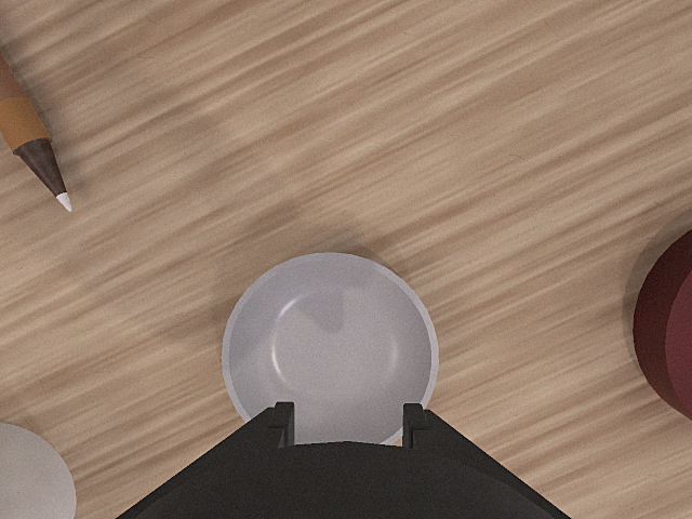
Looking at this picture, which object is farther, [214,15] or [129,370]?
[129,370]

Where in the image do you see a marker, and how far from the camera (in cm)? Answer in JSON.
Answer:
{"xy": [28, 134], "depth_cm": 20.8}

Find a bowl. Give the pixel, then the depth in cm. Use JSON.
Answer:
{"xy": [331, 348], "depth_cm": 23.0}

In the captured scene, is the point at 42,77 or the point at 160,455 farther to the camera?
the point at 160,455

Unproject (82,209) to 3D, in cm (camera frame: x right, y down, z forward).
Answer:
(-11.6, -2.2, 22.6)

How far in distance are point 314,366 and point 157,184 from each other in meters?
0.106

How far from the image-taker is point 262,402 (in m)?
0.224

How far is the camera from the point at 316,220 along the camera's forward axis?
22.6 cm

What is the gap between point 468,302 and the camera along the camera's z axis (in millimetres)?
231

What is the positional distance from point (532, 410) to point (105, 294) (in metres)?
0.203

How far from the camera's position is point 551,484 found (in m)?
0.242

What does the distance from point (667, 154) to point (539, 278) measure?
76 mm

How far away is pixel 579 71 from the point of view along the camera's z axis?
0.713 ft

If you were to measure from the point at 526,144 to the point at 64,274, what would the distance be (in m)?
0.212

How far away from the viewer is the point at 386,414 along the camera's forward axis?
225 mm

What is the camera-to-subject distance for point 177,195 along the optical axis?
0.225 metres

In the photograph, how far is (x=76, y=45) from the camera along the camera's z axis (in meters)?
0.217

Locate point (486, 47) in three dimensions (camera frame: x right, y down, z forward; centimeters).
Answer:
(5.9, -9.0, 21.6)
